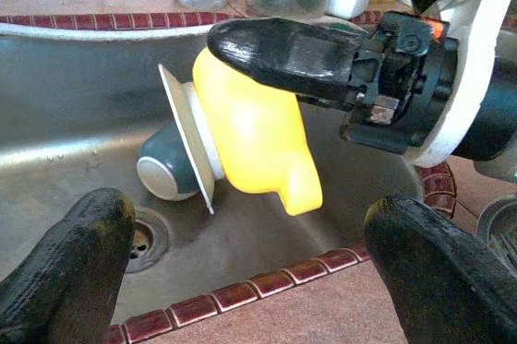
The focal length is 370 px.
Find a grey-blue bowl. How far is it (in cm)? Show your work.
Position in the image: (164, 162)
Edge pixels: (151, 136), (176, 200)
Span in the image = sqrt((176 - 151)^2 + (200 - 136)^2) = 69 px
Actual span: about 7.3 cm
Depth = focal length * actual span / span in the image = 370 * 7.3 / 69 = 39.1 cm
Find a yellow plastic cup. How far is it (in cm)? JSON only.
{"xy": [249, 130], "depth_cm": 20.7}
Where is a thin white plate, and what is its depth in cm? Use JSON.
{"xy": [186, 139], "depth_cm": 21.2}
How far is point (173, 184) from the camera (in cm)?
39.0
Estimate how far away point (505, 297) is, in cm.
6.1
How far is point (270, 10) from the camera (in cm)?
42.5
